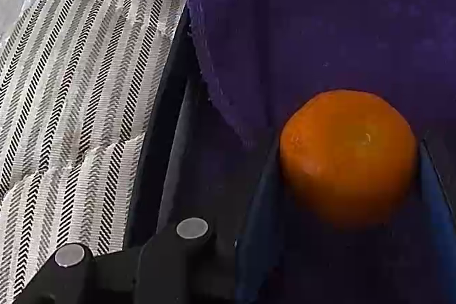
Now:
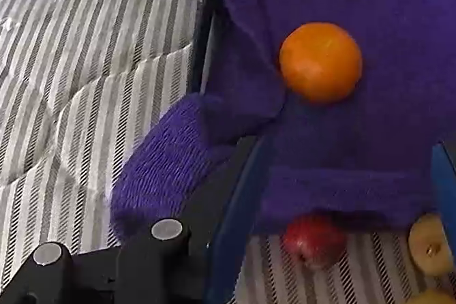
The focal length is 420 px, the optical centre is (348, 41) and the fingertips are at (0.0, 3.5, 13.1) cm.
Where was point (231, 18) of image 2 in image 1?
[208, 93]
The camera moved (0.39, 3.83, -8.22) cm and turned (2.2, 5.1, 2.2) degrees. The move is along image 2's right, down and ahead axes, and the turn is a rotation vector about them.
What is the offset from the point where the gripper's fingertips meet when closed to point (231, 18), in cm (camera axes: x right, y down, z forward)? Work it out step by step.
Match in image 1: (208, 93)
Lens distortion: small
With the camera's turn undone = (208, 93) rotated by (-2.2, -5.1, -2.2) degrees = (167, 118)
Disparity in y = 118 - 18 = 100 px
Pixels from centre = 118 - 41 = 77 px
Depth = (focal length · move down - pixels from centre · move ahead) / disparity = (420 · 3.83 - 77 · (-8.22)) / 100 = (1608.6 - (-632.94)) / 100 = 2241.54 / 100 = 22.4 cm
Right of the camera ≈ -6.4 cm
Down from the camera ≈ -1.2 cm
From the fingertips = (right, down, depth) - fingertips = (-6.4, -1.2, 22.4) - (0.0, 3.5, 13.1) = (-6.4, -4.7, 9.3) cm
Between the fingers? no
